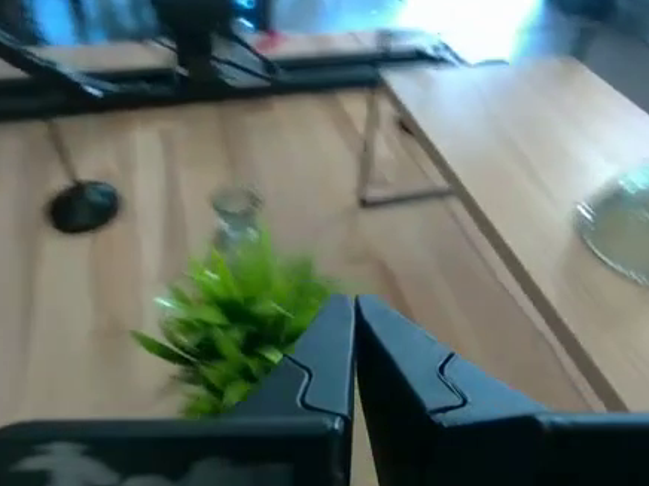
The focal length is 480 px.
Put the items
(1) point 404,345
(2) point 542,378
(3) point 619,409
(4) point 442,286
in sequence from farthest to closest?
(4) point 442,286 > (2) point 542,378 > (3) point 619,409 > (1) point 404,345

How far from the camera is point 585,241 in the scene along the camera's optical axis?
0.925ft

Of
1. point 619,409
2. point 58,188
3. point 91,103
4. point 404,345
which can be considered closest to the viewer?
point 404,345

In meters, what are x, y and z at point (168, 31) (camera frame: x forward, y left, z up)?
(0.553, 0.181, 0.245)

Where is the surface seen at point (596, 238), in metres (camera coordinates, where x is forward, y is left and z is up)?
(0.279, -0.156, 0.003)

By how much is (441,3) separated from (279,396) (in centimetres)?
352.0

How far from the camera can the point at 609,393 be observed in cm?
22.1

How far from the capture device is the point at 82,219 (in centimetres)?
44.7

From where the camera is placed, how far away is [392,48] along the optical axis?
72.5 cm

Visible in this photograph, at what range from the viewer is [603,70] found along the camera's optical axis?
2644mm

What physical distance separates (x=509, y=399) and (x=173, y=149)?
53.4 centimetres

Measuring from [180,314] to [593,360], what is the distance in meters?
0.21

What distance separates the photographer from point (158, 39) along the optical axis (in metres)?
0.71

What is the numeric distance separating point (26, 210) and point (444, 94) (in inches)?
15.85

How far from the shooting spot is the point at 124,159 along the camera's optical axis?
1.722 ft

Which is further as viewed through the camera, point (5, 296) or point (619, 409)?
point (5, 296)

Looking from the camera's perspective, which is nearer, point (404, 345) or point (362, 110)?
point (404, 345)

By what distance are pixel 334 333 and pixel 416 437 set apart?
0.075 ft

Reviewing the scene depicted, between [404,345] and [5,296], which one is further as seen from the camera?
[5,296]

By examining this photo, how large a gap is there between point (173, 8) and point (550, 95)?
0.40 m

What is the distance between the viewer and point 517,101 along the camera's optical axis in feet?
1.26

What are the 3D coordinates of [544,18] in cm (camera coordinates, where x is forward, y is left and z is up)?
(306.6, -140.0, 143.3)

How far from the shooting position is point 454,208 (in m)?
0.51
